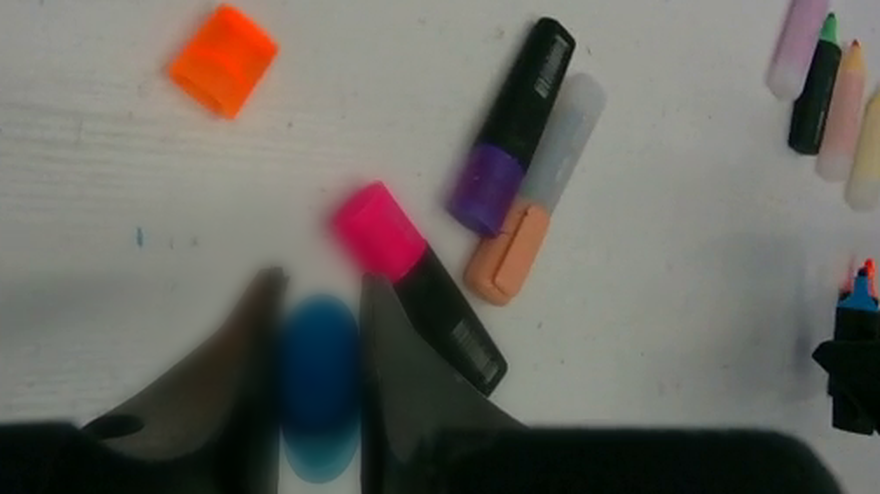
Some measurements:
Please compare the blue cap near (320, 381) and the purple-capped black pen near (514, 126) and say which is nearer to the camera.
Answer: blue cap
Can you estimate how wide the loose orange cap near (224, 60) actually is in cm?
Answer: 2.7
